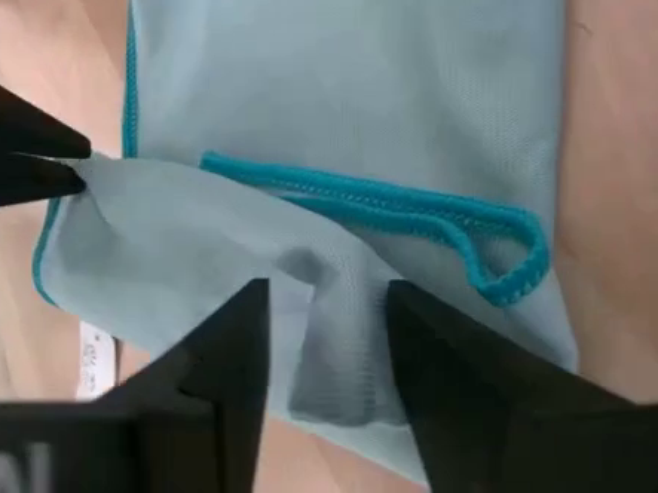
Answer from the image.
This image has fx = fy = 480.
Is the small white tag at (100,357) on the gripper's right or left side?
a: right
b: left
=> b
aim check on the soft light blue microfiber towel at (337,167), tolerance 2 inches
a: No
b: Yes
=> b
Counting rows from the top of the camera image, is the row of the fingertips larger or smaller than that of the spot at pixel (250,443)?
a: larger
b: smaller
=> b
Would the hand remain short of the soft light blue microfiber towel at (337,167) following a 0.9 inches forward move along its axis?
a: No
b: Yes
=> b
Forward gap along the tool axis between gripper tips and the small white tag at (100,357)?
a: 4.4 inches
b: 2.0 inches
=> a
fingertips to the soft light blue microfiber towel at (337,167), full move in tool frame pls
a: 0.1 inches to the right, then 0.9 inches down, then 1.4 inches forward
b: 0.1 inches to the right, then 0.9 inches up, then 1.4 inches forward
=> b
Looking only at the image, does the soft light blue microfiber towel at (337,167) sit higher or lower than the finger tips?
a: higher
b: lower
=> a
